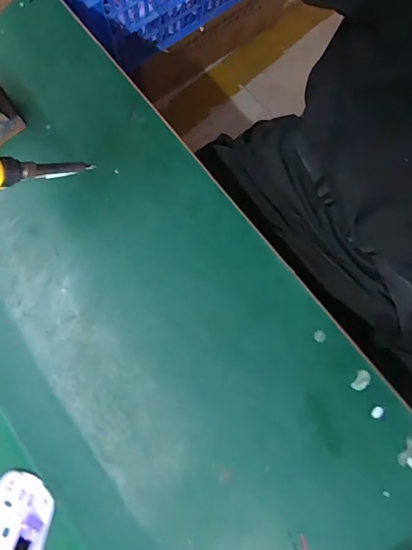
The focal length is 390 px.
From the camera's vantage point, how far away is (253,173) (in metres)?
0.469

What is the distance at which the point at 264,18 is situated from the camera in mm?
969

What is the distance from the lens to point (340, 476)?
443 millimetres

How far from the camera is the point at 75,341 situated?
16.37 inches

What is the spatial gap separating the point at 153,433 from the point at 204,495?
0.068 meters

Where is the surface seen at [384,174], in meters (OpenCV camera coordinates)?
(0.151, -0.098, 0.349)

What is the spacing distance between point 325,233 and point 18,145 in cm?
35.2

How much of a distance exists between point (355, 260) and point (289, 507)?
0.233 metres

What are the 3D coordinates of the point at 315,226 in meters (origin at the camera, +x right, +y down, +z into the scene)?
(0.117, -0.069, 0.458)

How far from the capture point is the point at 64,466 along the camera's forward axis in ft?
1.399

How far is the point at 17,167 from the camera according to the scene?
0.784ft

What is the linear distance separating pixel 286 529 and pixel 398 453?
4.71 inches

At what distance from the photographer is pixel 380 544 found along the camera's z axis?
0.444m

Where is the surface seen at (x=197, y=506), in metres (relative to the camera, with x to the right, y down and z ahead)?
(-0.015, 0.187, 0.440)

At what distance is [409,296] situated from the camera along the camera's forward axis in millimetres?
455

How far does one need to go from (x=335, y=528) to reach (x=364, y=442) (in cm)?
7.4

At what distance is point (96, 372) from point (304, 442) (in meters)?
0.204

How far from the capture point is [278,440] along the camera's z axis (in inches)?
17.32
